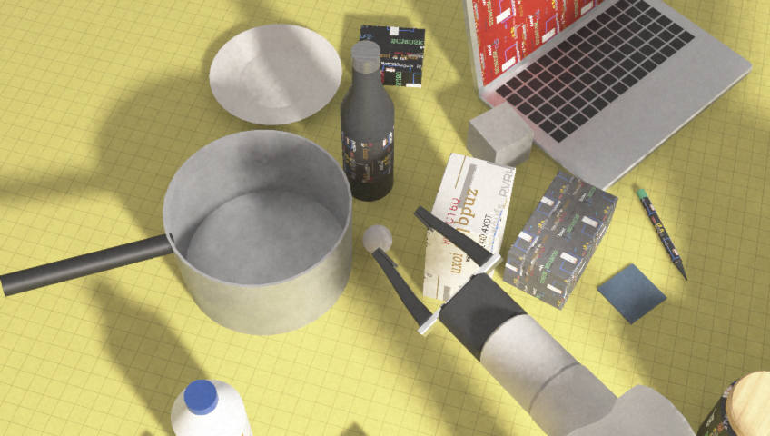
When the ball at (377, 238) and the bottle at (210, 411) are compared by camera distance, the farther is the ball.
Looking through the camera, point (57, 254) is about 116.2 centimetres away.
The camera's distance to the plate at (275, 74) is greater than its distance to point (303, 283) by 27.3 centimetres.
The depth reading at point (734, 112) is 127.7 centimetres.
